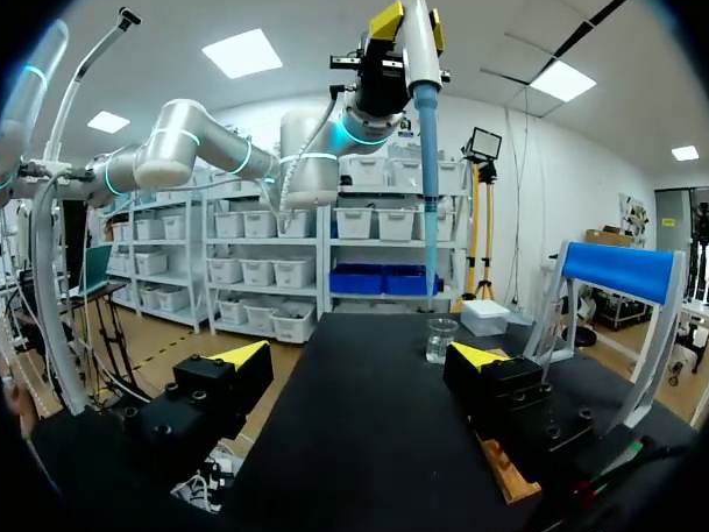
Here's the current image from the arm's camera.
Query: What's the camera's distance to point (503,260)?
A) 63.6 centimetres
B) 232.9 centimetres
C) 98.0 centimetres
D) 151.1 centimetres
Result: B
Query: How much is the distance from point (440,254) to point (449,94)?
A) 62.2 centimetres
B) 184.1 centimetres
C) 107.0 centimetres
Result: B
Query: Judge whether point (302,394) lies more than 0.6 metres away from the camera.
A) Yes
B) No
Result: B
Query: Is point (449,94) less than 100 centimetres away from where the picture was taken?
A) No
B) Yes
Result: A
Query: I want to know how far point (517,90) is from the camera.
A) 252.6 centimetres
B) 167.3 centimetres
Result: B
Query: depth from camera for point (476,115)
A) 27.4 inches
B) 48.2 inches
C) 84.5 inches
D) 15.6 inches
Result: C
